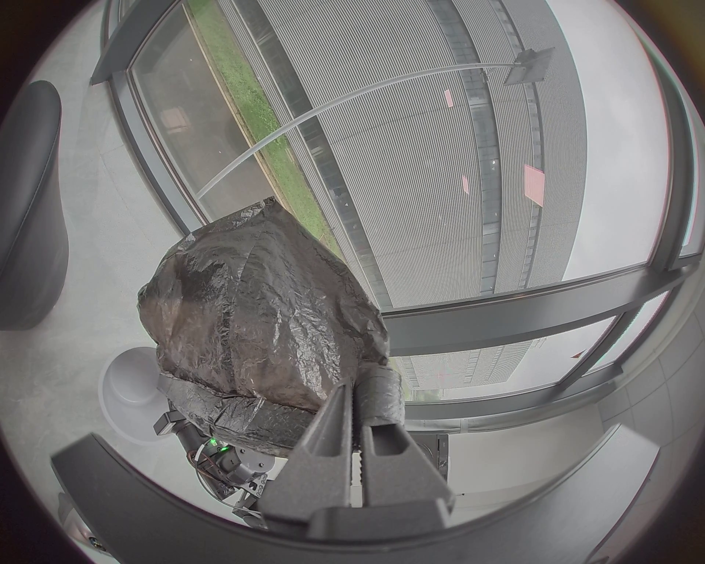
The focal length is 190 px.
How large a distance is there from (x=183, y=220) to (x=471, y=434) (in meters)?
2.837

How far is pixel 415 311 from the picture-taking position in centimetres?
72.6

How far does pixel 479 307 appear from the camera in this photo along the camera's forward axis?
2.089ft

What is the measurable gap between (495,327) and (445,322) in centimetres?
18.3

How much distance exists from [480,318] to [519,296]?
0.194 m

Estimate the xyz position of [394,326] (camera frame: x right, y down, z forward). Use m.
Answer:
(0.164, 0.169, 0.716)

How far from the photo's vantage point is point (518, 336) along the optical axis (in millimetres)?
518

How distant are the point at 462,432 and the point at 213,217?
2.679 metres

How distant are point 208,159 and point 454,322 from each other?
100.2cm

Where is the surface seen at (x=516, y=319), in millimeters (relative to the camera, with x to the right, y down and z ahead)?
(592, 130, 546)

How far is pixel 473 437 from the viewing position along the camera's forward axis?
148.1 centimetres

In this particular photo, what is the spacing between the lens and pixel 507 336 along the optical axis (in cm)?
53.0

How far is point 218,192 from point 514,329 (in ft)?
3.658

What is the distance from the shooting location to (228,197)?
535 millimetres

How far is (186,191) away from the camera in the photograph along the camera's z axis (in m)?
0.508

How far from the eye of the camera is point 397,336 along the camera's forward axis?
0.682 m

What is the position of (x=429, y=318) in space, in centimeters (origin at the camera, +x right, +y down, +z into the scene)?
(29.5, 13.5, 68.8)

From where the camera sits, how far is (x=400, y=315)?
738 millimetres
